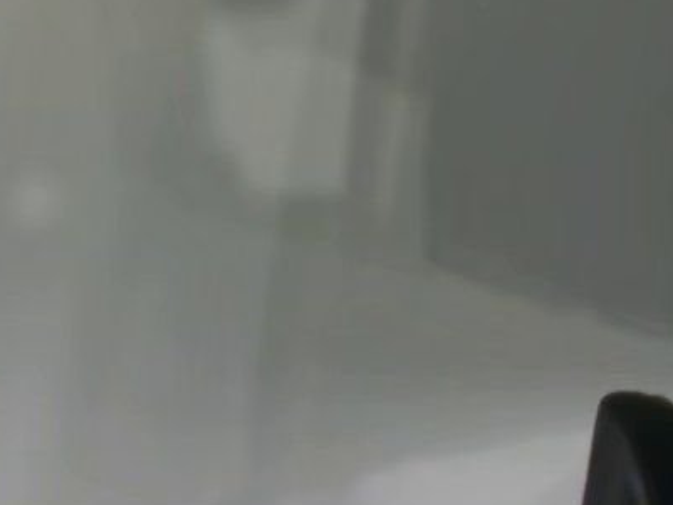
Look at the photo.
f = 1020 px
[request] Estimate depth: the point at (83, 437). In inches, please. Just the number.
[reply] 7.7
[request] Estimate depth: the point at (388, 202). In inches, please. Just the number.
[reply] 7.9
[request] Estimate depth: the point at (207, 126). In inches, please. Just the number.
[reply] 7.3
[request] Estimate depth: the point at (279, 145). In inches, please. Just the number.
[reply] 7.5
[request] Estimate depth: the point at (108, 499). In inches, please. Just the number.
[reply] 7.9
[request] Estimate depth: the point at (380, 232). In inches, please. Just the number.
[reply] 7.9
